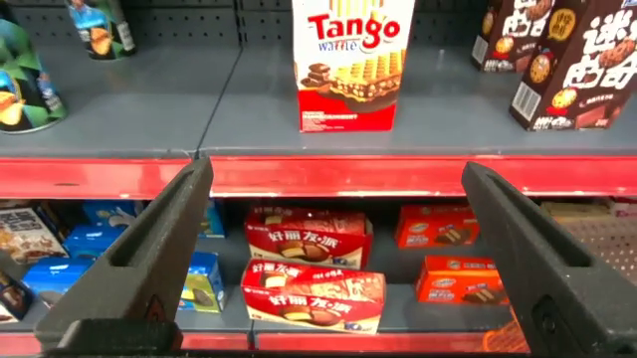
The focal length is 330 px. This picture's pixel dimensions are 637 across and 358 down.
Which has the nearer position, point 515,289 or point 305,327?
point 515,289

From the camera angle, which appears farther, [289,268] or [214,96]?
[289,268]

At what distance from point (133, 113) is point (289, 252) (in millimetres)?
406

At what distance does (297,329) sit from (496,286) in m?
0.37

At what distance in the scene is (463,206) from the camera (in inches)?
26.05

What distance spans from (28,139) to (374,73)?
353mm

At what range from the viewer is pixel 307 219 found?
646mm

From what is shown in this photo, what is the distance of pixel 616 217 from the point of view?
44.8 cm

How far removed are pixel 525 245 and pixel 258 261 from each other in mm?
526

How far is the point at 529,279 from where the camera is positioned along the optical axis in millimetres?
84

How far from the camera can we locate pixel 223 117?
36.6 cm

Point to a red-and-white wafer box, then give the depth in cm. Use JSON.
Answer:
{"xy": [350, 60], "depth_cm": 29.8}

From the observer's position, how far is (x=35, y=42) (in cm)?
52.6

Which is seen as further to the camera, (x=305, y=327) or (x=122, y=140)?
(x=305, y=327)

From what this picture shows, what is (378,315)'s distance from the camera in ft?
1.75

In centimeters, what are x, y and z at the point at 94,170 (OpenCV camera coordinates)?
(-21.6, -0.5, 31.4)

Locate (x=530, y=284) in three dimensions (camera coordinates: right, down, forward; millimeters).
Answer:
(55, 28, 84)

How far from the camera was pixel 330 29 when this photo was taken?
10.92 inches
